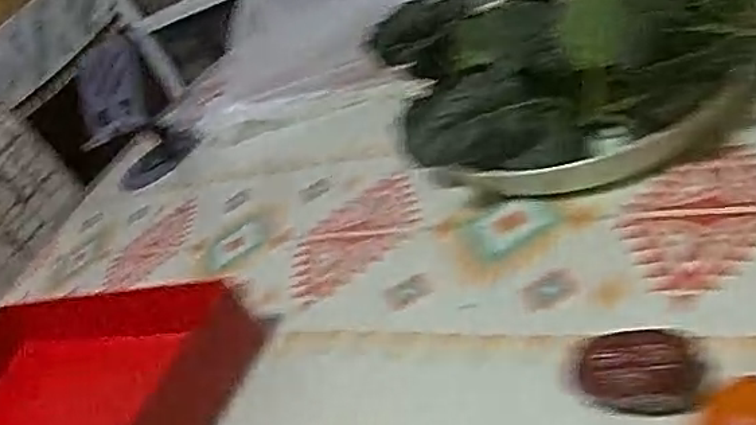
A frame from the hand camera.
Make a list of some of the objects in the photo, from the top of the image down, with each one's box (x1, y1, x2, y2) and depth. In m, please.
1. green leafy vegetable: [402, 67, 580, 168], 0.362 m
2. green leafy vegetable: [617, 67, 728, 134], 0.336 m
3. white plate: [441, 77, 753, 198], 0.347 m
4. dark red date: [572, 328, 706, 416], 0.248 m

